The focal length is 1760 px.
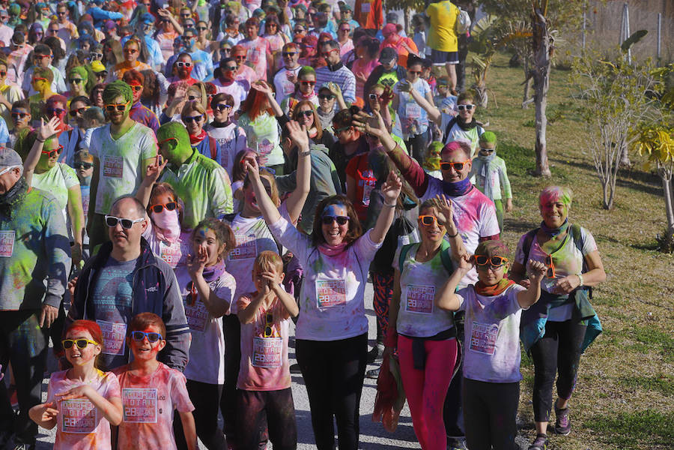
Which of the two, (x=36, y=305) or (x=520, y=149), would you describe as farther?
(x=520, y=149)

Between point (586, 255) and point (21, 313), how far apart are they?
4.00 meters

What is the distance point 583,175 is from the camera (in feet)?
117

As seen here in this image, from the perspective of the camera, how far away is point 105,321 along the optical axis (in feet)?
31.9

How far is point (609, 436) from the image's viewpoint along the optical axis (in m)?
13.5

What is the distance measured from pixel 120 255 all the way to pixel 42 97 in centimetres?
1217

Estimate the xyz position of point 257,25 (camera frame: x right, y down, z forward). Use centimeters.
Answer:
(-134, -336, 2956)

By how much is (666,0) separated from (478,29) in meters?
7.55

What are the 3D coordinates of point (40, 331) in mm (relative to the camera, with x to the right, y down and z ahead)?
(-1964, 701, 11633)

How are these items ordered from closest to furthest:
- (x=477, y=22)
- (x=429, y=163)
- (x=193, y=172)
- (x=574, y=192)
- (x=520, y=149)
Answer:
(x=193, y=172), (x=429, y=163), (x=574, y=192), (x=520, y=149), (x=477, y=22)

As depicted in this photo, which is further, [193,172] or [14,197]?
[193,172]

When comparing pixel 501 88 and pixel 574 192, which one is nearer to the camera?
pixel 574 192

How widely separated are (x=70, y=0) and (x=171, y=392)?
113 ft

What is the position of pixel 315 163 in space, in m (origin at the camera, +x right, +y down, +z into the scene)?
(-0.18, -0.52, 15.07)

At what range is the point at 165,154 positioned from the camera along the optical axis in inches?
545

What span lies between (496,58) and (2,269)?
60.2 meters

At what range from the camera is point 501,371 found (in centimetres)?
1074

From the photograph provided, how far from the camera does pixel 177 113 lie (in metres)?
20.9

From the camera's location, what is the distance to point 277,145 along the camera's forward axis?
2022 centimetres

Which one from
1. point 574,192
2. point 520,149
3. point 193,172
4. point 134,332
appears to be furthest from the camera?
point 520,149

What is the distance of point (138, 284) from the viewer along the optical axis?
966 cm

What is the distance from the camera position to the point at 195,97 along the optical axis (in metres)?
18.9

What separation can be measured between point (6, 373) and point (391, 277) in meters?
3.12
